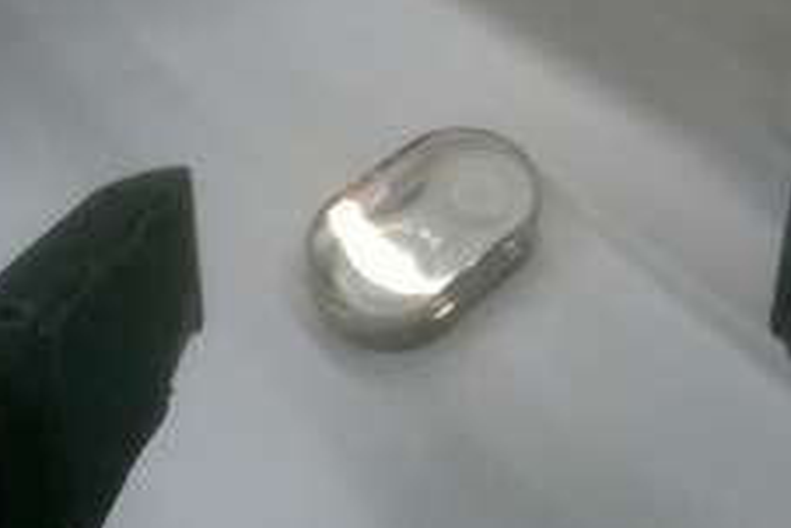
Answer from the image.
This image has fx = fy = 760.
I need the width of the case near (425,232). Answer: 42 millimeters.
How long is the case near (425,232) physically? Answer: 63 millimeters.
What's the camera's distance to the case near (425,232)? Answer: 182 millimeters.
